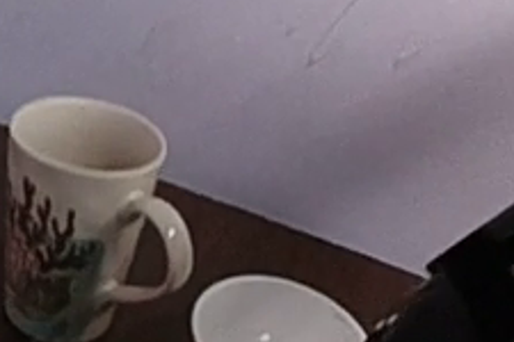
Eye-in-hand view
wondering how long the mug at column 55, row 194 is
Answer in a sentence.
End to end, the mug at column 55, row 194 spans about 6.0 in.
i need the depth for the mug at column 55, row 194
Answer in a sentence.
Looking through the camera, the mug at column 55, row 194 is about 16.5 in away.
